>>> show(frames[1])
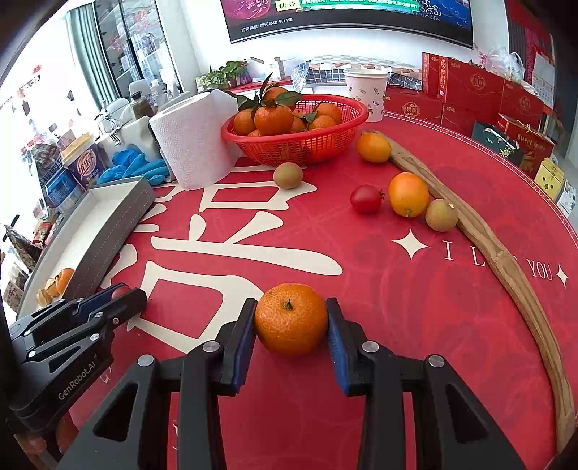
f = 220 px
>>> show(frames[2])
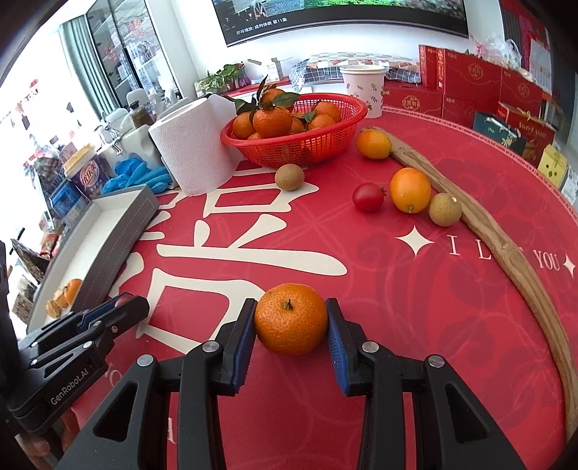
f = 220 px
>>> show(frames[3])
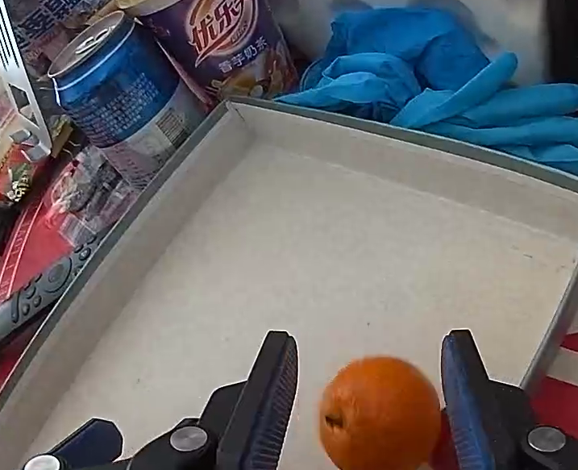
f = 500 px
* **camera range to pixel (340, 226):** 0.22 metres
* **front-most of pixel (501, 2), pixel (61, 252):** pixel (501, 2)
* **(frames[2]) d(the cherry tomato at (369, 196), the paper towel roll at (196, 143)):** 0.18 metres
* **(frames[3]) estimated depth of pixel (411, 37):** 0.21 metres
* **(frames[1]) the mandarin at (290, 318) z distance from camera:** 0.09 metres
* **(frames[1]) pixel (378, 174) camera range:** 0.20 metres
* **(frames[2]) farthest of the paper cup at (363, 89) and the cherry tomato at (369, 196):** the paper cup
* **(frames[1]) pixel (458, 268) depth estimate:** 0.13 metres
